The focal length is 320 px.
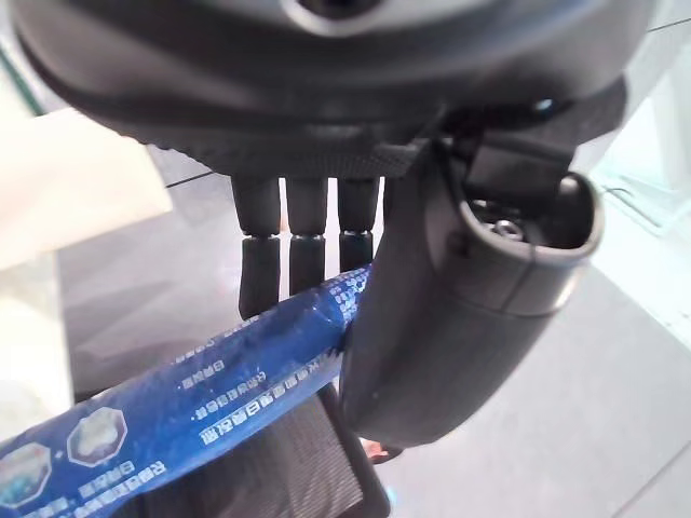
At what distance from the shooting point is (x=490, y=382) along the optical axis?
6.5cm

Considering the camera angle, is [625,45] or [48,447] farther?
[48,447]

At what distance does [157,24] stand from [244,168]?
37mm

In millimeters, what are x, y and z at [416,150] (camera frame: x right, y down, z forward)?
(13, -21, 58)

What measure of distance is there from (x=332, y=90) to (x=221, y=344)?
8.9 centimetres

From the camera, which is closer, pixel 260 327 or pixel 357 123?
pixel 357 123

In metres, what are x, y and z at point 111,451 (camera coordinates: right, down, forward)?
(-0.064, 0.050, 0.089)

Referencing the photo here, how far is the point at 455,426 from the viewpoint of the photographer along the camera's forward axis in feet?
0.247

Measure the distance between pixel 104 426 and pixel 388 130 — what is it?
0.352ft

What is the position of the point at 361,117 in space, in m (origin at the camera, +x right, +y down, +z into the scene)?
(0.002, -0.023, 0.049)

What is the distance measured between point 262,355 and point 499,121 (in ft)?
0.299

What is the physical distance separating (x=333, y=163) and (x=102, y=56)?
4.0 centimetres

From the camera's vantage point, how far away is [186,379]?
0.326 ft

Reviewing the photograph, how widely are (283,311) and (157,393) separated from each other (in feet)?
0.147

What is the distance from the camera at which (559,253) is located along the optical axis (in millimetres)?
48

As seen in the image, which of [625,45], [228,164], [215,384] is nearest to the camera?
[625,45]

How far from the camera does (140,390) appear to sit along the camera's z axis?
3.84 inches

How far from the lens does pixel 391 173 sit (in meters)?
0.073

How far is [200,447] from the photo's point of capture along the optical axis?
0.095 meters

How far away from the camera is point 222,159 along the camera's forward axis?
6.7 centimetres

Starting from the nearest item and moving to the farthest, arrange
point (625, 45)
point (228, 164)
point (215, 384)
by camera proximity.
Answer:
point (625, 45) < point (228, 164) < point (215, 384)

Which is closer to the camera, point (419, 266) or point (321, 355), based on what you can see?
point (419, 266)

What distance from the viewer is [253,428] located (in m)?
0.101
